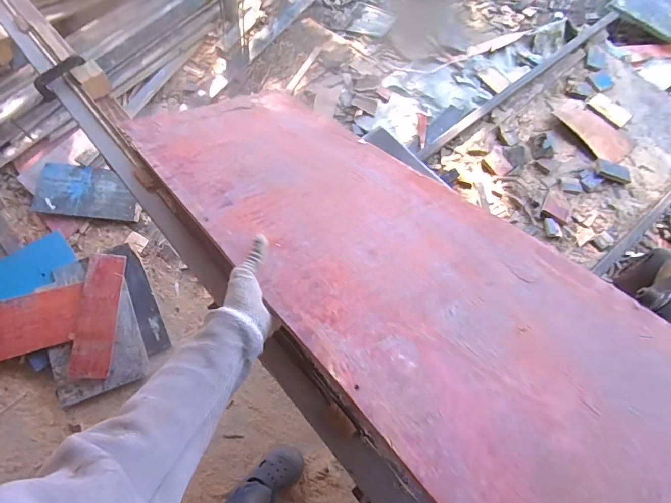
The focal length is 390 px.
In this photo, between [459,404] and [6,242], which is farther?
[6,242]

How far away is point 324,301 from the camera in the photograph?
0.536 meters

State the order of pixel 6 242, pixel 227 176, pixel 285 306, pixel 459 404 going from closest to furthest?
pixel 459 404 → pixel 285 306 → pixel 227 176 → pixel 6 242

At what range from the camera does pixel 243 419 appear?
137.4cm

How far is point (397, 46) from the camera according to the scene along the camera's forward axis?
220.6cm

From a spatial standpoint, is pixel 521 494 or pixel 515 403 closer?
pixel 521 494

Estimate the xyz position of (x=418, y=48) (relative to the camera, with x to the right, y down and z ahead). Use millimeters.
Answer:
(437, -1084, 2178)

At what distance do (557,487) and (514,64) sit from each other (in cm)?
219.5

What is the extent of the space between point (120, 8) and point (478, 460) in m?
2.393

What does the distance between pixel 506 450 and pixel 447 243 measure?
1.088 feet

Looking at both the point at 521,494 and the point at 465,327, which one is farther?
the point at 465,327

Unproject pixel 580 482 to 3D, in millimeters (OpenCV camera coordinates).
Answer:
(249, 236, 399)

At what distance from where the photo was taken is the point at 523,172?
103.9cm

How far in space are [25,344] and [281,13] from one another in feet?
6.488

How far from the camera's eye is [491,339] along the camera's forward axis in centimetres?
52.0

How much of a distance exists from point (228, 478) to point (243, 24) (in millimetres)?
2063

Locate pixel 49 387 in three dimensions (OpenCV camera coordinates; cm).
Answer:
(-106.1, 50.7, 135.7)

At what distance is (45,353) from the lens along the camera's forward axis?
4.459ft

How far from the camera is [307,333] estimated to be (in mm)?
490

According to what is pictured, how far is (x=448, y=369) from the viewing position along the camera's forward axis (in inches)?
18.75

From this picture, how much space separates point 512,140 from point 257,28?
157.0 centimetres

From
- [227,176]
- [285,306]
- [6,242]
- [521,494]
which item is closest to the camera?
[521,494]

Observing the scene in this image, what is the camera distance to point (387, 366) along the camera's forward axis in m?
0.472
